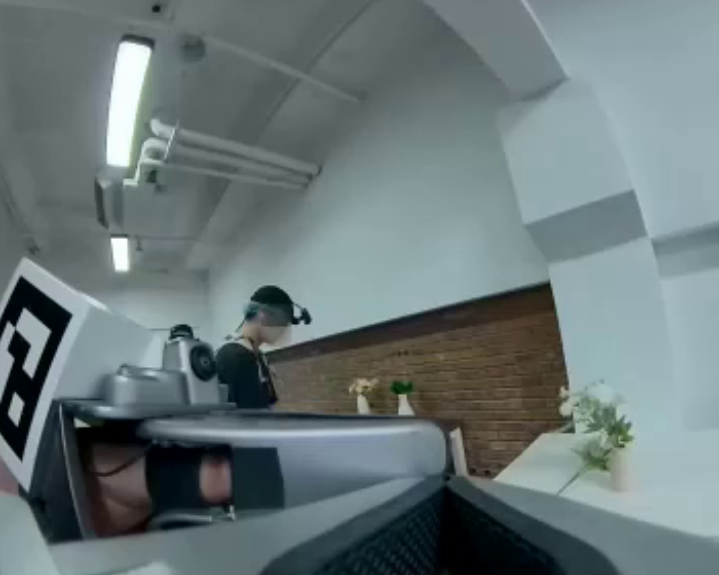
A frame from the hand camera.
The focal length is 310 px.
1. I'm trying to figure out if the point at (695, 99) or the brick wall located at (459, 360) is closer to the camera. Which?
point at (695, 99)
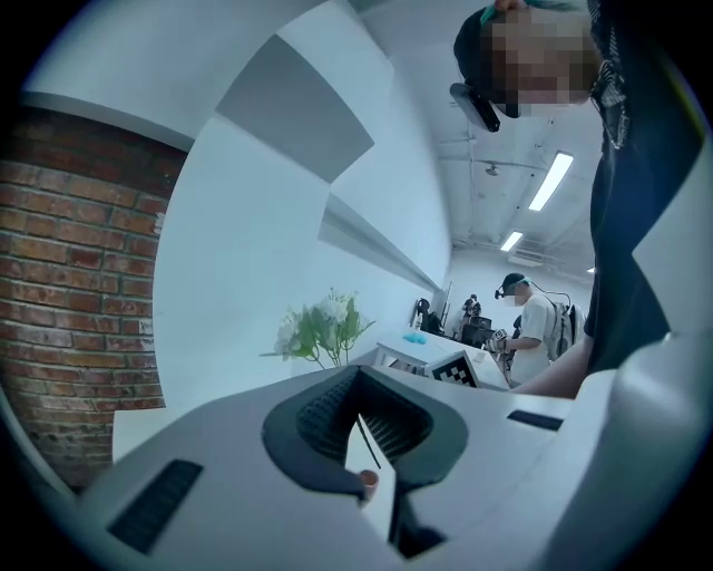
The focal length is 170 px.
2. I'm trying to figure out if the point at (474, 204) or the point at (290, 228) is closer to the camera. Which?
point at (290, 228)
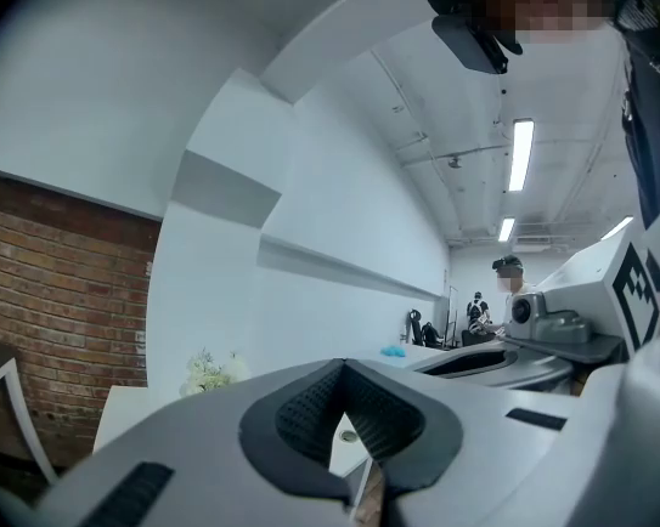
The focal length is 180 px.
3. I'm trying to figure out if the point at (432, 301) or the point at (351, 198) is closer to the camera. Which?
point at (351, 198)
